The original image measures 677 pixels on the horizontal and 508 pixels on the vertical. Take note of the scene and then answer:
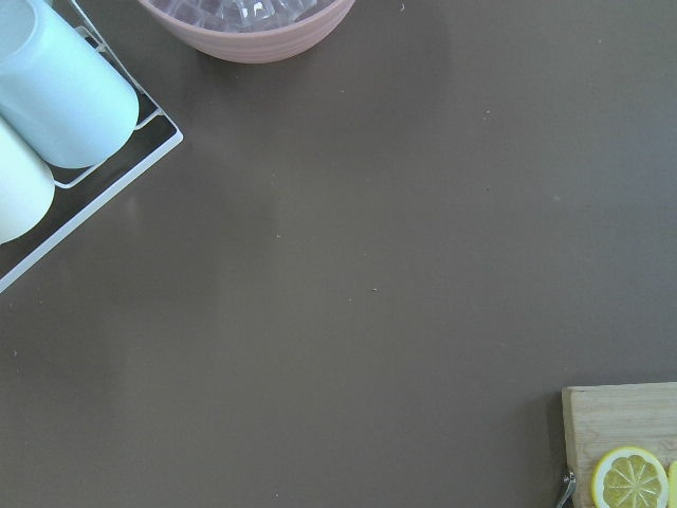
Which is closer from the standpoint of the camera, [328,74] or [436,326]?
[436,326]

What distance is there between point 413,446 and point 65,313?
295 millimetres

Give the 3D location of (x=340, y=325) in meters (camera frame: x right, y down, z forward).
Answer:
(0.001, 0.055, 0.397)

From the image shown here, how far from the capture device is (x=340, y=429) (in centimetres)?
38.5

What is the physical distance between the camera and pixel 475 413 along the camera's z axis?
0.390 metres

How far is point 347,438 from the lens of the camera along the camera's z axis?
38.4 centimetres

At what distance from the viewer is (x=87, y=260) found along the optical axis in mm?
399

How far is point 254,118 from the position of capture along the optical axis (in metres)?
0.423

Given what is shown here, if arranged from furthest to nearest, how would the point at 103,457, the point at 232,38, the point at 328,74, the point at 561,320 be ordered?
the point at 328,74, the point at 561,320, the point at 103,457, the point at 232,38

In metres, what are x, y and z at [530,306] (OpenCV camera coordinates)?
(0.158, 0.041, 0.405)

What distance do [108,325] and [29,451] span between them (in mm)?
110

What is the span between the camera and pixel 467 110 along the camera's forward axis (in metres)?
0.430

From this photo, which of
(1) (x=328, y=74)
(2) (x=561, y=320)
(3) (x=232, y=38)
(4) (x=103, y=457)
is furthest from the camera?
(1) (x=328, y=74)

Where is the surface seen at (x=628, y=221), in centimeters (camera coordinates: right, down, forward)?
(24.8, -3.0, 41.9)

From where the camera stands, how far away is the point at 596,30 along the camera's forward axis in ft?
1.465

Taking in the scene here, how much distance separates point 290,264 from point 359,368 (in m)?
0.101

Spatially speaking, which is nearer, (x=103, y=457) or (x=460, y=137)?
(x=103, y=457)

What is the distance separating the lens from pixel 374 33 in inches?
17.27

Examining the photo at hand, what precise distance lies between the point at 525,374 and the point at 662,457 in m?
0.115

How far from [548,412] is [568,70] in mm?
297

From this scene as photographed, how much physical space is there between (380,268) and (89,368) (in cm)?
24.4

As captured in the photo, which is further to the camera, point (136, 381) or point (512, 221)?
point (512, 221)

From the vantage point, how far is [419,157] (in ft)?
1.385
